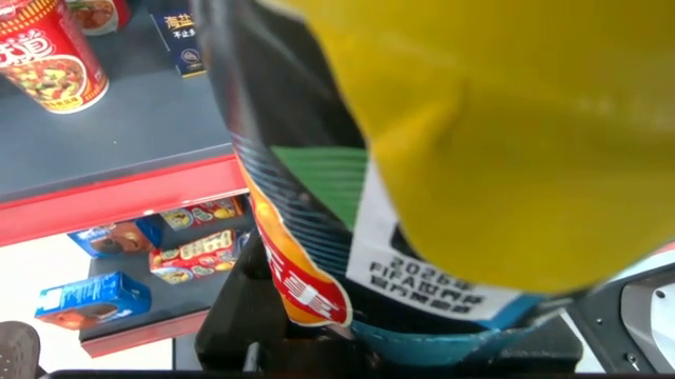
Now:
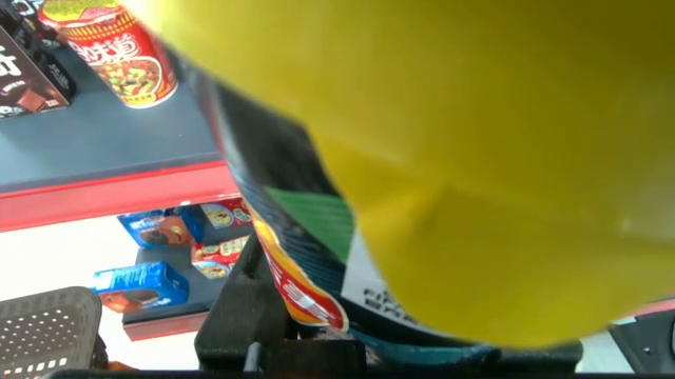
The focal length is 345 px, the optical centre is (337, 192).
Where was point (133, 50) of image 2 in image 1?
[45, 48]
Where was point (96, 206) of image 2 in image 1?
[23, 230]
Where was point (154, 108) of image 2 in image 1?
[83, 113]
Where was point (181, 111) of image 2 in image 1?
[116, 113]
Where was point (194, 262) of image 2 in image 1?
[153, 269]
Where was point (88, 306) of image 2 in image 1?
[23, 343]
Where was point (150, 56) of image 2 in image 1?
[68, 54]
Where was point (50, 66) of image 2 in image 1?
out of view
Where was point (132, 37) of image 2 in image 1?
[41, 33]
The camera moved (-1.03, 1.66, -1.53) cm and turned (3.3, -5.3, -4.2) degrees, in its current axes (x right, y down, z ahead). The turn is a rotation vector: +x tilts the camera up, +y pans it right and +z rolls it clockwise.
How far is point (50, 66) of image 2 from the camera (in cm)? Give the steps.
In image 1: out of view, so can't triangulate
Estimated depth ≈ 34.5 cm
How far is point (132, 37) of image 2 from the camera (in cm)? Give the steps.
In image 1: (41, 33)
Lens distortion: small
With the camera's turn undone = (41, 33) rotated by (-3.3, 5.3, 4.2) degrees = (109, 48)
Disparity in x = 109 - 132 = -23 px
Pixels from centre = 109 - 337 = -228 px
Depth = (focal length × move right - pixels from centre × move ahead) / disparity = (345 × (-1.03) - (-228) × (-1.53)) / (-23) = (-355.35 - 348.84) / (-23) = -704.19 / (-23) = 30.6 cm
